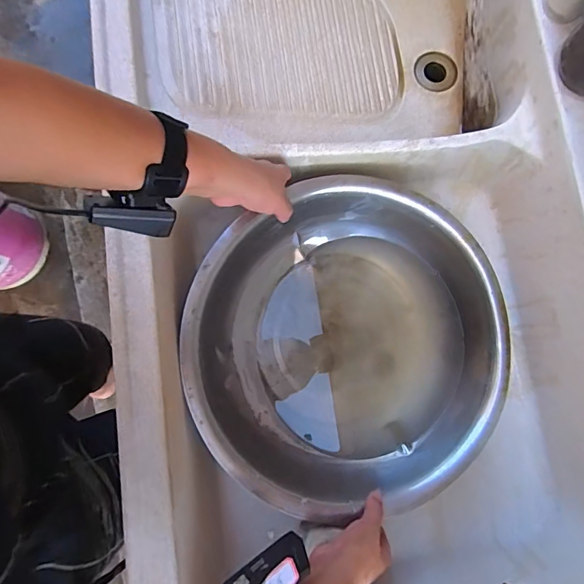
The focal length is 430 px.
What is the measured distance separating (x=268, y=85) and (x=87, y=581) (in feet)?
1.914

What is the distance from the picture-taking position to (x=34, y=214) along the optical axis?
131.8 centimetres

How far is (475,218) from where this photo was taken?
0.652m

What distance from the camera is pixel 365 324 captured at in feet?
2.160

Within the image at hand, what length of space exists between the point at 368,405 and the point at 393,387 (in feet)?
0.151

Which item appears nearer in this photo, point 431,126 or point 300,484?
point 300,484

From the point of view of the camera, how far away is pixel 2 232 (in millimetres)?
1142

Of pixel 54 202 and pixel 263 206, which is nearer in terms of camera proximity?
pixel 263 206

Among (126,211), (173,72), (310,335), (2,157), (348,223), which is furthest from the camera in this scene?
(310,335)

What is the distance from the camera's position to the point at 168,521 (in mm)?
430

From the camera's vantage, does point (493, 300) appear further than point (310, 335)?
No

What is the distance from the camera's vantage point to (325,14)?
23.29 inches

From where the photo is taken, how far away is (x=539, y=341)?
58.0cm

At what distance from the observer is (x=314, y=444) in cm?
62.1

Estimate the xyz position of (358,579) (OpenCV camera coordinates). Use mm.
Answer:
(65, 273, 424)

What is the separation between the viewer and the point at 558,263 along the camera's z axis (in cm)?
51.7

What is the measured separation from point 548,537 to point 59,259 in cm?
137.2

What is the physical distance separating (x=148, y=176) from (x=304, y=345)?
0.376 m

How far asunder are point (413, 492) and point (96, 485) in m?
0.374

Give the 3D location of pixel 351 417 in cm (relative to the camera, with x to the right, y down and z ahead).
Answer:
(8.9, 18.1, 63.7)

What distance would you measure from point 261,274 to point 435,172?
11.93 inches

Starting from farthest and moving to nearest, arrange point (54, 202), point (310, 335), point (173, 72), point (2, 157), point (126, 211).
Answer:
1. point (54, 202)
2. point (310, 335)
3. point (173, 72)
4. point (126, 211)
5. point (2, 157)

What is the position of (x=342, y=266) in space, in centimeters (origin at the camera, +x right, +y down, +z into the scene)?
(7.8, -4.0, 65.4)
